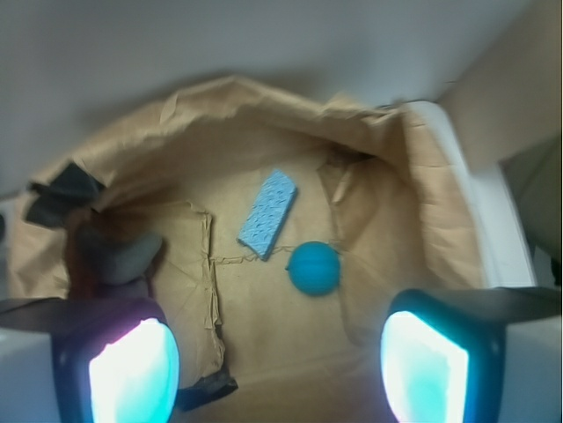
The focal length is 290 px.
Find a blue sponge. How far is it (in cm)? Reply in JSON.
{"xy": [259, 233], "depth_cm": 23.4}
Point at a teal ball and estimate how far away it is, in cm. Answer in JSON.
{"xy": [313, 268], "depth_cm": 22.6}
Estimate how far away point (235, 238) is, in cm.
25.1
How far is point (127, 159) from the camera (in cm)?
17.6
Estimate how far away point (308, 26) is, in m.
0.155
